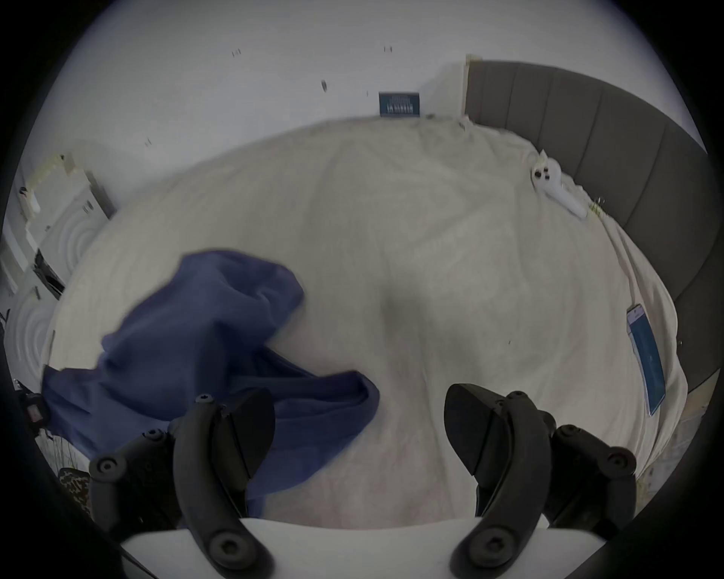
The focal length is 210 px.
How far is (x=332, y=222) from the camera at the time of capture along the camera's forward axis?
24.8cm

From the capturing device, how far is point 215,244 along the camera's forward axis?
9.98 inches

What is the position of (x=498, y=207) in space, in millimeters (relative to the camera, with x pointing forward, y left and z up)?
(236, -181, 111)

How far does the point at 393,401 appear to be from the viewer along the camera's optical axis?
13.7 centimetres

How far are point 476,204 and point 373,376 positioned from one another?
0.800 ft

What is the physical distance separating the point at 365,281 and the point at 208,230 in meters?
0.279

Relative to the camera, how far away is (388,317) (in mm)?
174

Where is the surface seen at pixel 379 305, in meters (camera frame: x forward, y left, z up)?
(0.181, -0.014, -0.013)

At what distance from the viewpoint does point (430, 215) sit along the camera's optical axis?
9.33 inches

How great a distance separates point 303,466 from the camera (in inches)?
4.26

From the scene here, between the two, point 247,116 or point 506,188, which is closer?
point 506,188

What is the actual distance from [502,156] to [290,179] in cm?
44.0

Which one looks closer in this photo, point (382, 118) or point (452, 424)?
point (452, 424)

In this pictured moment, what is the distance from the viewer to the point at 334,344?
6.48 inches

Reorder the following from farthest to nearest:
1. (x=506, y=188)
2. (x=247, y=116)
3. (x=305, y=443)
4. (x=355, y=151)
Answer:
1. (x=247, y=116)
2. (x=355, y=151)
3. (x=506, y=188)
4. (x=305, y=443)

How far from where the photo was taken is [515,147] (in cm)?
36.4

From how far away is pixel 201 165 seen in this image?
2.078 feet

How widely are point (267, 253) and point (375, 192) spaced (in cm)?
16.4

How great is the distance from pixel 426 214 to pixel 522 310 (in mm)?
152

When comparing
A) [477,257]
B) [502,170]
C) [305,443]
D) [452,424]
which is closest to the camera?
[452,424]

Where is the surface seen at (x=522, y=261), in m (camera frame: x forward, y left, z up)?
(0.188, -0.172, 0.031)

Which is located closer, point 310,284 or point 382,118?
point 310,284

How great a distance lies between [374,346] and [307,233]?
0.504 feet
